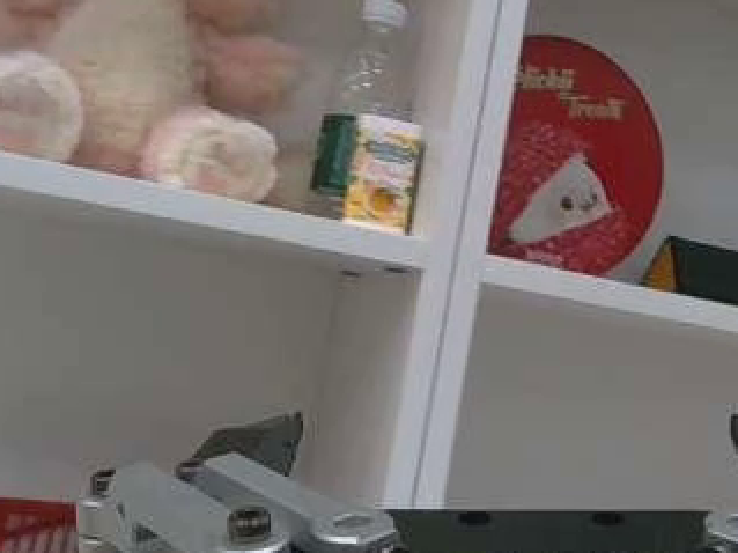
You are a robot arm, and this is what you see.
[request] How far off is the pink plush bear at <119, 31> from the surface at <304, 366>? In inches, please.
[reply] 12.2
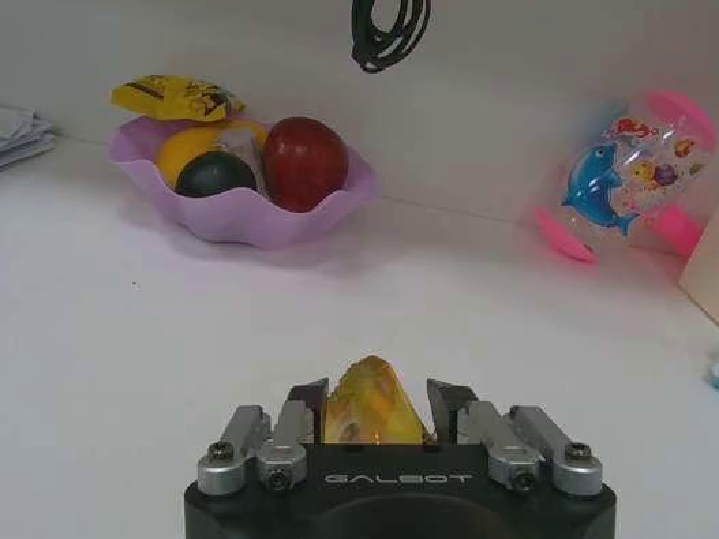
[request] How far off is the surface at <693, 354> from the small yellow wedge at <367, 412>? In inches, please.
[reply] 12.8
